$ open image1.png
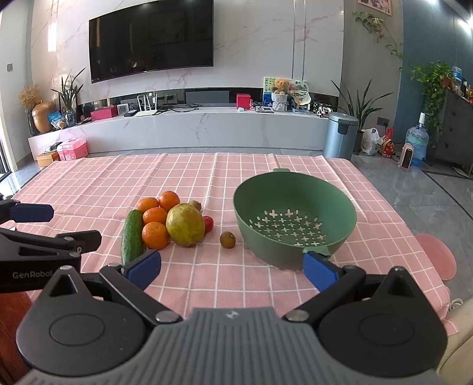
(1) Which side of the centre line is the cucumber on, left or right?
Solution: Left
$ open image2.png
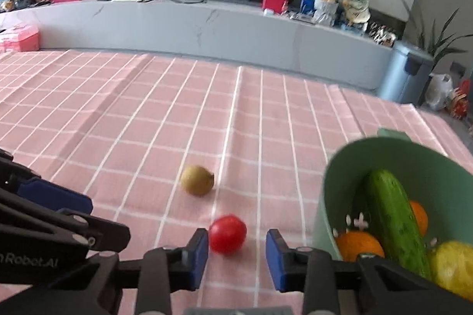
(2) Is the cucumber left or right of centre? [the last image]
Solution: Right
